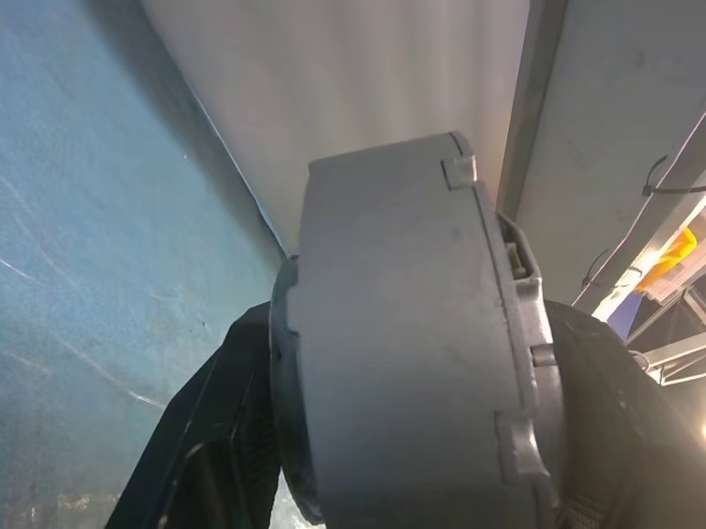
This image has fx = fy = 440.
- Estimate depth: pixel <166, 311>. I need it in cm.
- about 26.9 cm
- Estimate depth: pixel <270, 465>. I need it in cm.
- about 7.1 cm
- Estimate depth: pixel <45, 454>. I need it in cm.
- about 14.2 cm
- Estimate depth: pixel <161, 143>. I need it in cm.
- about 37.7 cm
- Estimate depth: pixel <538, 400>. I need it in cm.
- about 6.2 cm
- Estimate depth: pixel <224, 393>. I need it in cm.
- about 6.6 cm
